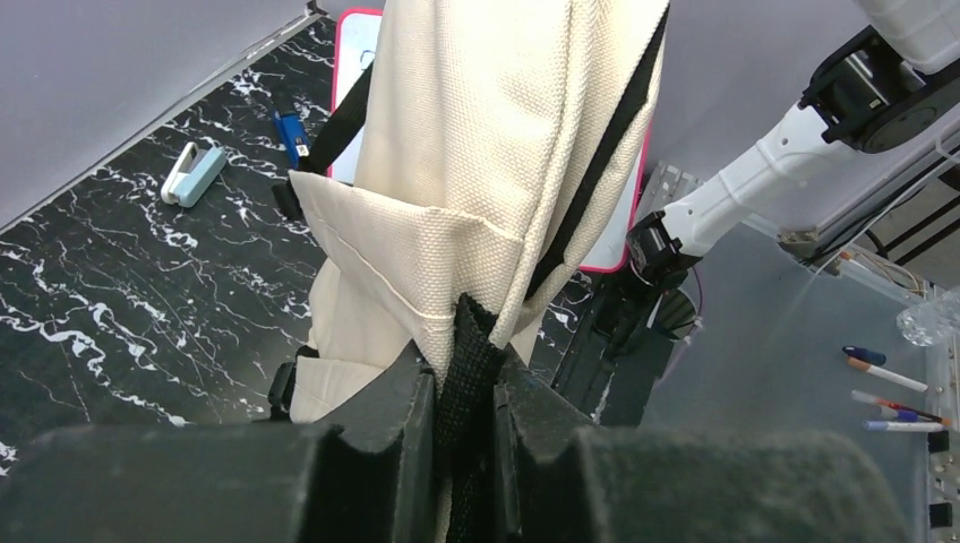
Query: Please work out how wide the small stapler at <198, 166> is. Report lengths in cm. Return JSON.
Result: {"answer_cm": 5.3}
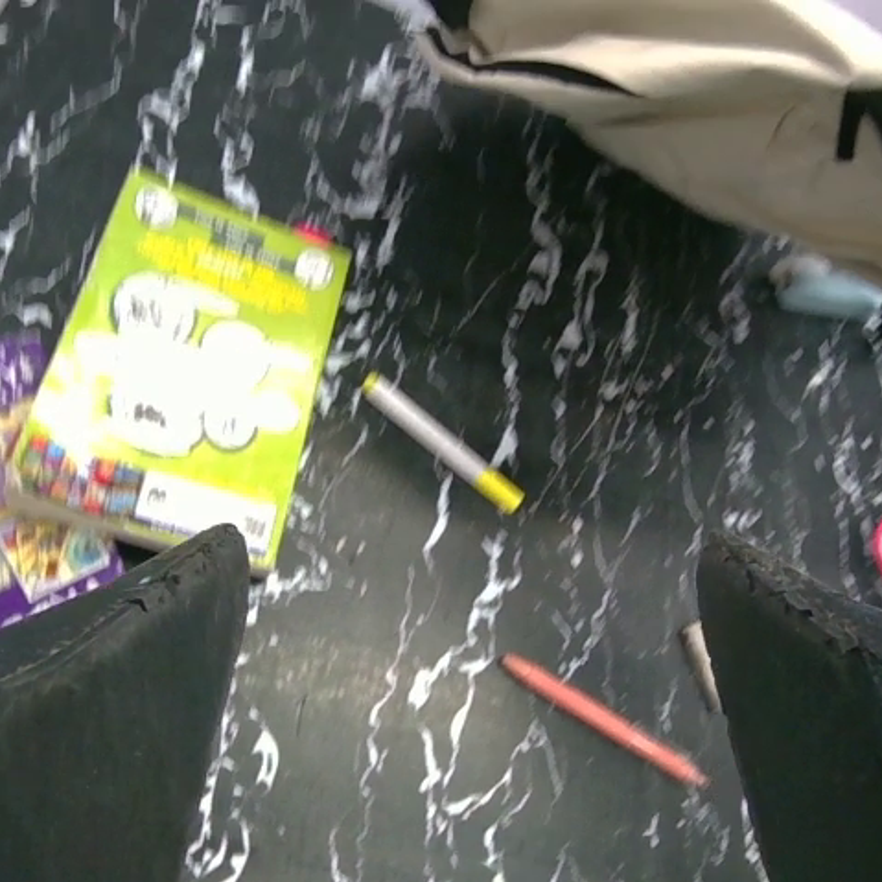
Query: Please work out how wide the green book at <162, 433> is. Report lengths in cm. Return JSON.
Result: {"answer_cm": 13.0}
